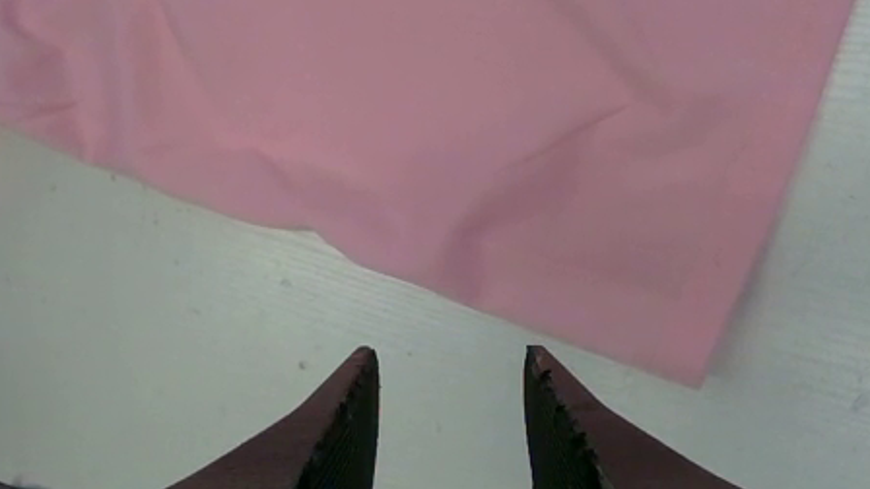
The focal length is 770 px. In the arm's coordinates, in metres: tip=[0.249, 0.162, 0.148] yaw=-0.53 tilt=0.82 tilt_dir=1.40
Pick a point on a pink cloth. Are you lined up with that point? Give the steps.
Pink cloth: pixel (503, 35)
Going straight down, the gripper lands at: (591, 264)
Gap right in the image ~ -0.032 m
Gap up in the image ~ 0.082 m
Image right, in the arm's axes = (cos(yaw), sin(yaw)) = (cos(-0.53), sin(-0.53)) = (0.863, -0.506)
Image up, in the arm's axes = (-sin(yaw), cos(yaw)) = (0.506, 0.863)
Move = gap right * image right + gap up * image up = -0.032 * (0.863, -0.506) + 0.082 * (0.506, 0.863) = (0.014, 0.087) m
Target = tip + move = (0.249, 0.162) + (0.014, 0.087) = (0.263, 0.249) m
Distance to move = sqrt(0.014**2 + 0.087**2) = 0.088 m
Lined up (within 0.02 m)? 0.088 >= 0.02, so no
